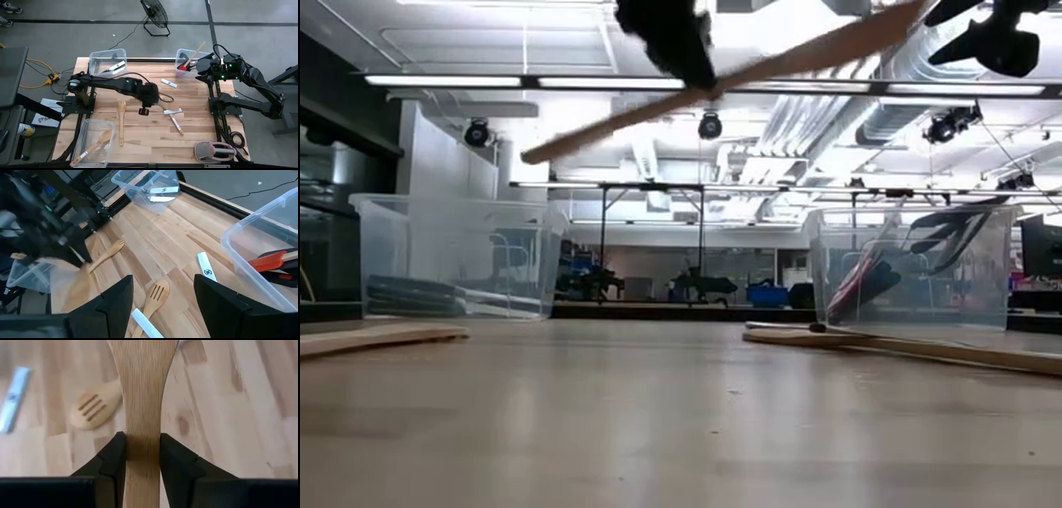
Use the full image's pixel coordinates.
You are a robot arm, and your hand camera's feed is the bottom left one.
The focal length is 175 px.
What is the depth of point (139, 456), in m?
0.095
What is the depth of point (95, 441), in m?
0.297
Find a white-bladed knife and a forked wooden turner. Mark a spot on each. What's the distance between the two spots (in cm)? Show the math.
White-bladed knife: pixel (11, 398), depth ≈ 31.6 cm
Forked wooden turner: pixel (92, 412), depth ≈ 29.6 cm
Offset in the image plane ≈ 15.5 cm
Depth offset = 31.6 − 29.6 = 2.0 cm
Straight-line distance = √(offset in the image plane² + depth offset²) = √(15.5² + 2.0²) = 15.6 cm
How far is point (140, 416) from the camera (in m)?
0.093
